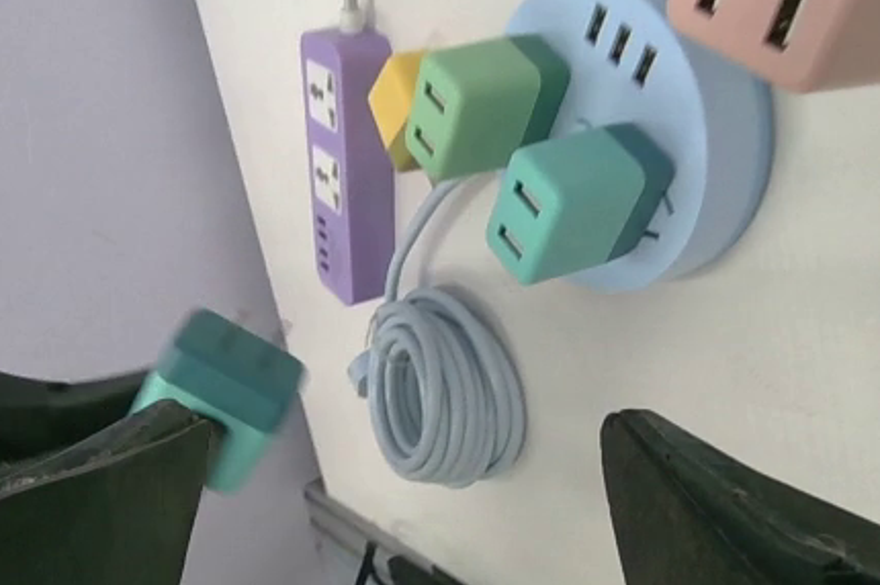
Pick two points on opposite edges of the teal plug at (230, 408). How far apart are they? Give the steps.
Real span ≈ 3.9 cm
Edges: (157, 362), (271, 435)
Span in pixels = √((271 - 157)² + (435 - 362)²) = 135 px
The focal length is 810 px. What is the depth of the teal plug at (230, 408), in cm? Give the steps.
Distance = focal length · real span / span in pixels = 810 · 3.9 / 135 = 23.4 cm
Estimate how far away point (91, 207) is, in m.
0.698
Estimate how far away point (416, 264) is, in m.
0.459
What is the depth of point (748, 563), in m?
0.086
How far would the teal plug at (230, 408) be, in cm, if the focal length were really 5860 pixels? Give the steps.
Distance = focal length · real span / span in pixels = 5860 · 3.9 / 135 = 169.3 cm
